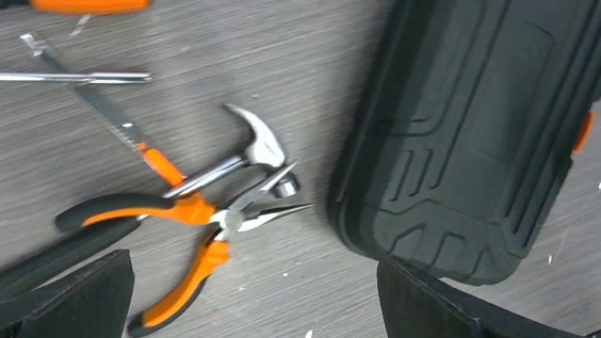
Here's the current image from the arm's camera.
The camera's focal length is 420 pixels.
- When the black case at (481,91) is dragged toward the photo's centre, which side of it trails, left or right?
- right
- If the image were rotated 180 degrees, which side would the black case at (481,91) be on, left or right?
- left
